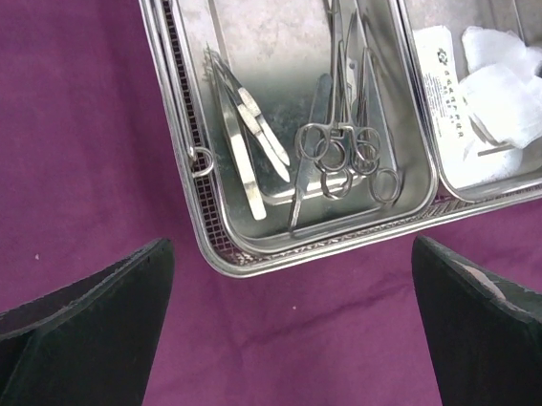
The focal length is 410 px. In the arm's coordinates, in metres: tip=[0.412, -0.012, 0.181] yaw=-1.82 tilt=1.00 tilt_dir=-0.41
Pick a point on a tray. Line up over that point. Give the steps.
Tray: pixel (237, 255)
Spot straight below the gripper: (249, 242)
Offset right in the image: about -0.007 m
Offset up in the image: about -0.008 m
Image right, in the arm's axes = (cos(yaw), sin(yaw)) = (cos(-1.82), sin(-1.82)) = (-0.247, -0.969)
Image up, in the arm's axes = (-sin(yaw), cos(yaw)) = (0.969, -0.247)
Move = offset right * image right + offset up * image up = -0.007 * (-0.247, -0.969) + (-0.008) * (0.969, -0.247) = (-0.006, 0.009) m
New position = tip + move = (0.412, -0.012) + (-0.006, 0.009) = (0.406, -0.003) m
Distance to move = sqrt((-0.006)^2 + 0.009^2) = 0.011 m
Lined up already (within 0.02 m)? 0.011 < 0.02, so yes
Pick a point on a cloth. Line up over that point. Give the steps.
Cloth: pixel (32, 183)
Spot straight below the gripper: (249, 242)
Offset right in the image: about -0.140 m
Offset up in the image: about 0.040 m
Image right, in the arm's axes = (cos(yaw), sin(yaw)) = (cos(-1.82), sin(-1.82)) = (-0.247, -0.969)
Image up, in the arm's axes = (-sin(yaw), cos(yaw)) = (0.969, -0.247)
Move = offset right * image right + offset up * image up = -0.140 * (-0.247, -0.969) + 0.040 * (0.969, -0.247) = (0.073, 0.126) m
New position = tip + move = (0.412, -0.012) + (0.073, 0.126) = (0.485, 0.114) m
Distance to move = sqrt(0.073^2 + 0.126^2) = 0.146 m
Lined up already (within 0.02 m)? 0.146 >= 0.02, so no
